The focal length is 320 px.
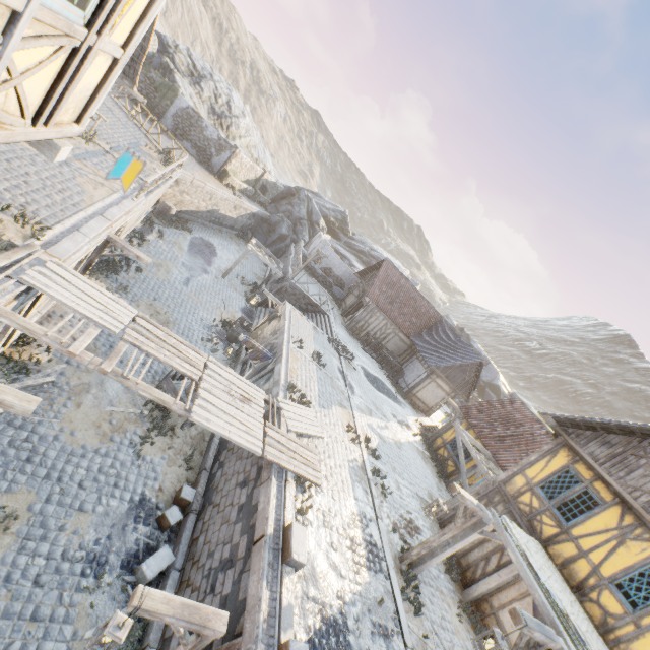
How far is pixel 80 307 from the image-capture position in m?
7.07

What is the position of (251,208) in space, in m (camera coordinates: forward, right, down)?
(31.89, -7.23, -11.41)

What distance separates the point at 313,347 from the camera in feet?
55.9

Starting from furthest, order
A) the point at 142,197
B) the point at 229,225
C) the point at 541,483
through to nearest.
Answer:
the point at 229,225 → the point at 142,197 → the point at 541,483

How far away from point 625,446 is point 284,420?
35.2 ft

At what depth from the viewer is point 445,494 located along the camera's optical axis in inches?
642

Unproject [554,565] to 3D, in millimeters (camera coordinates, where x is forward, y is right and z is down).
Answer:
(9562, 6739, 7067)

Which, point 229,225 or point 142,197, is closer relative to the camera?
point 142,197

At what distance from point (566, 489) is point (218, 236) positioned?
2877cm

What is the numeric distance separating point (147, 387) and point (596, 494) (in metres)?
13.3

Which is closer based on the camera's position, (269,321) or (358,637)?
(358,637)

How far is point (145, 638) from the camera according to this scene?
6727mm

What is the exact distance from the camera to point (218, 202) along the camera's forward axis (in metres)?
27.4

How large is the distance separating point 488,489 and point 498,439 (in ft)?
17.5

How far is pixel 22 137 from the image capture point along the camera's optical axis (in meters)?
2.78

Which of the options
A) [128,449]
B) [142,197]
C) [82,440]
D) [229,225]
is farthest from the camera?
[229,225]

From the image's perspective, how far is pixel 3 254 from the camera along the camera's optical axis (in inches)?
259

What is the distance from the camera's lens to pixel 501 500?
12109 millimetres

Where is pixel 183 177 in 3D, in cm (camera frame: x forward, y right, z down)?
(2219, -967, -1009)

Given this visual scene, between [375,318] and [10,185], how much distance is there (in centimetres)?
2132

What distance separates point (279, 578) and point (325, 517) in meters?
2.46

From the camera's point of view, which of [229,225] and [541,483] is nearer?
[541,483]

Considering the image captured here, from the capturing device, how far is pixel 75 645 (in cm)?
608
